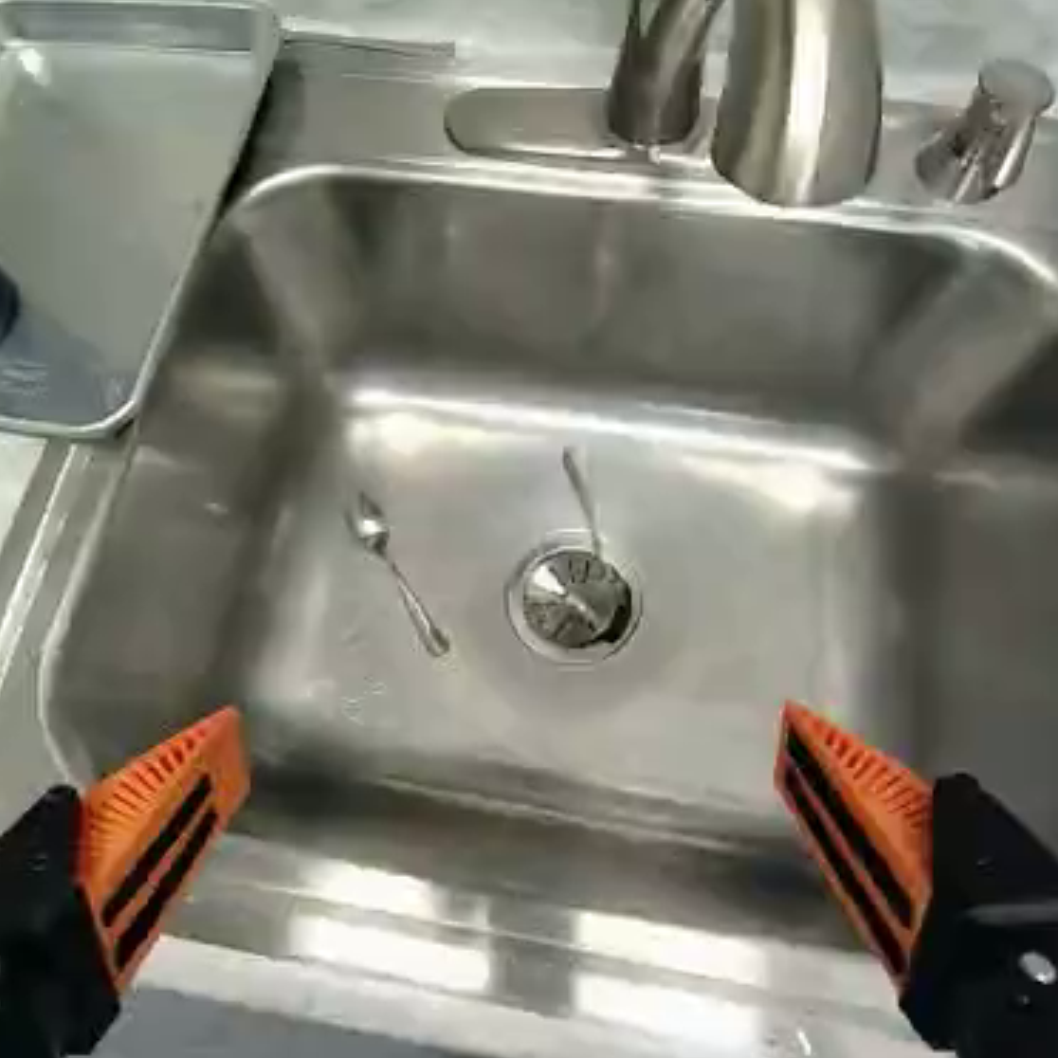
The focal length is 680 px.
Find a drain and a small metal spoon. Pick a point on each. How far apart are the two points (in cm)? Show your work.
Drain: at (575, 610), depth ≈ 56.0 cm
Small metal spoon: at (368, 519), depth ≈ 57.7 cm
Offset in the image plane ≈ 19.0 cm
Depth offset = 57.7 − 56.0 = 1.7 cm
Distance = √(offset in the image plane² + depth offset²) = √(19.0² + 1.7²) = 19.1 cm
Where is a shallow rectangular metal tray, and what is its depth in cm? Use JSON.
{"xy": [75, 129], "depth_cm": 45.7}
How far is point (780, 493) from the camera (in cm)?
56.2
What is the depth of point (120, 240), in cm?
42.4
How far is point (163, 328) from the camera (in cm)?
38.2
